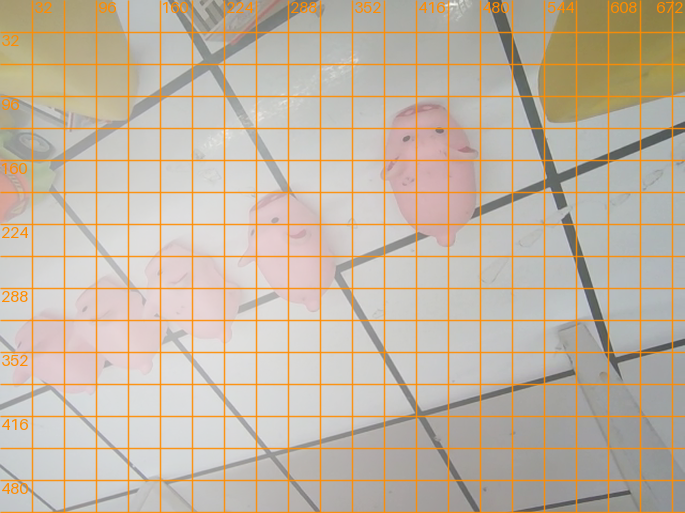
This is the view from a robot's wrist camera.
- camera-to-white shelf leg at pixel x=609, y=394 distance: 16cm.
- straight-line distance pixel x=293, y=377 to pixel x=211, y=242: 9cm.
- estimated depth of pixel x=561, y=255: 18cm.
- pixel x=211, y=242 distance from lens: 20cm.
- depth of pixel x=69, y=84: 7cm.
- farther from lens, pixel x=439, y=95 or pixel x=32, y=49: Pixel x=439, y=95.
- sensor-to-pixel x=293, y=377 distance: 23cm.
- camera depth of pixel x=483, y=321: 20cm.
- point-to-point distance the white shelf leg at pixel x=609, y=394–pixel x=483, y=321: 6cm.
